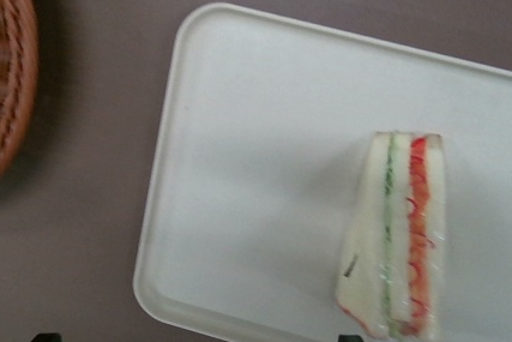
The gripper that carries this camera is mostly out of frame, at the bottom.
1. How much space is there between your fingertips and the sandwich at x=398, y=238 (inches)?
~6.9 inches
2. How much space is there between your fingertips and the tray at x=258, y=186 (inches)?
~8.5 inches
